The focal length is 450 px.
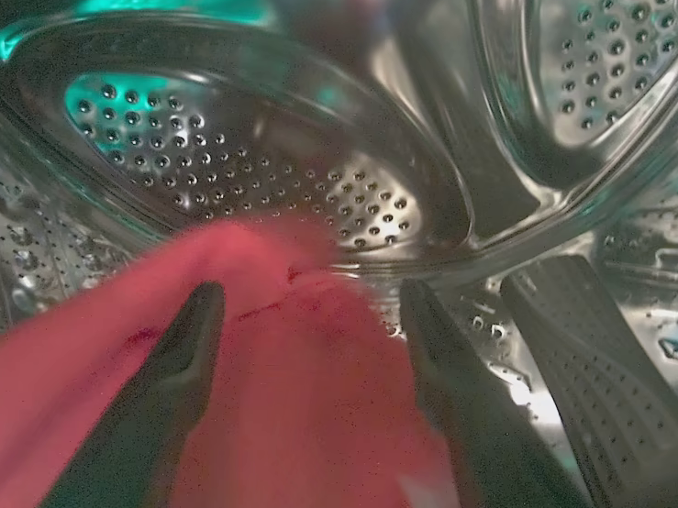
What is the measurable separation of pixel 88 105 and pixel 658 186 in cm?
36.0

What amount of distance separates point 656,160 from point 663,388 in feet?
0.45

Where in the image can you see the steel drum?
(253, 151)

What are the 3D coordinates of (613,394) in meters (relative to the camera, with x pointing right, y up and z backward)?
(0.127, -0.066, -0.212)

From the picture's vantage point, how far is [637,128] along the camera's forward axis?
0.883ft

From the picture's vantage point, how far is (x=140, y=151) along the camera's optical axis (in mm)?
306

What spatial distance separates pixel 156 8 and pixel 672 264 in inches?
12.72

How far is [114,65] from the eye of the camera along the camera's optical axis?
27.7cm

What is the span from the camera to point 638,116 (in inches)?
10.49

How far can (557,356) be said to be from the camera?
0.24 meters

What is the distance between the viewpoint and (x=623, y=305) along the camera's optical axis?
0.831 feet

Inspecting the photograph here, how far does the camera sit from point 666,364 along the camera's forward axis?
0.728 feet

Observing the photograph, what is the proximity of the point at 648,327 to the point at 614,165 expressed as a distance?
0.10m

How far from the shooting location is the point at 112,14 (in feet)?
0.83

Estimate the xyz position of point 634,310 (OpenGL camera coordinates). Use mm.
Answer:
(160, -31, -247)
